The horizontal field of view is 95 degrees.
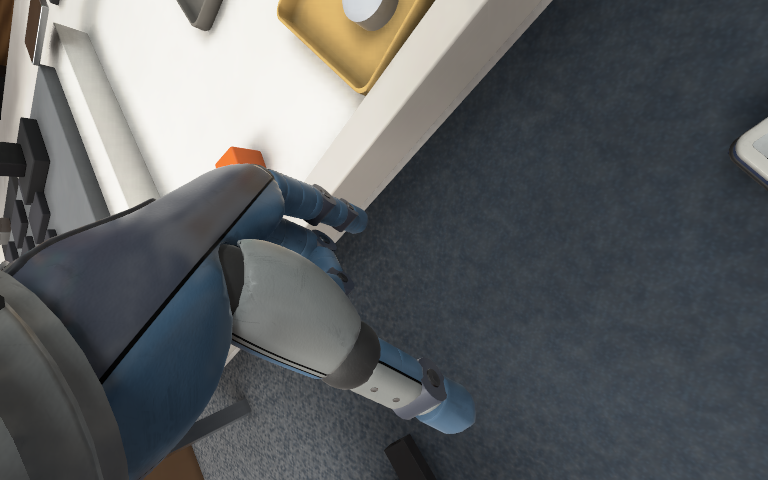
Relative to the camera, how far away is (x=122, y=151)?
501mm

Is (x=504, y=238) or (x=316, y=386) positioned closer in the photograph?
(x=504, y=238)

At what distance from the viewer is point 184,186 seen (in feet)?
0.305

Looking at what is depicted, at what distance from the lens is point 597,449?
87.8 centimetres

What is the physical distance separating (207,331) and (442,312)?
42.45 inches

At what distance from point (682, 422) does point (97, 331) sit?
1076mm

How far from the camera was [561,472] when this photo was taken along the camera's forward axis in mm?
929

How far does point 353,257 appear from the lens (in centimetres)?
129.7

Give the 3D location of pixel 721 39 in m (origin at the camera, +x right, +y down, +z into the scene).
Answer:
(0.668, -0.397, 0.705)

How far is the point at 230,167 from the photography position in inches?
4.21

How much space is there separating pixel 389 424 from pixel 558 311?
2.351ft

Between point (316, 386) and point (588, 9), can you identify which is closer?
point (588, 9)

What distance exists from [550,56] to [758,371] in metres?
0.807

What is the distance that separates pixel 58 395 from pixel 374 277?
3.978ft

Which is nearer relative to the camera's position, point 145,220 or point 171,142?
point 145,220

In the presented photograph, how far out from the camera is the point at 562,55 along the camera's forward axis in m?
0.868

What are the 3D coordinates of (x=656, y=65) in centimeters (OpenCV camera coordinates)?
(58.6, -37.5, 76.6)

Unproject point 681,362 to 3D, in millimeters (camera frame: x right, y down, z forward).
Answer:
(646, 266, 773)

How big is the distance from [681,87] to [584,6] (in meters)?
0.289

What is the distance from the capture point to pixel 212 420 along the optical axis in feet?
5.256

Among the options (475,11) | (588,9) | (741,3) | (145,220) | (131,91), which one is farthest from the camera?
(588,9)

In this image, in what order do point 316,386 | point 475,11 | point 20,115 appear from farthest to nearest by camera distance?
point 316,386 → point 20,115 → point 475,11

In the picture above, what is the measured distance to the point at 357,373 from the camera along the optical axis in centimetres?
9.1
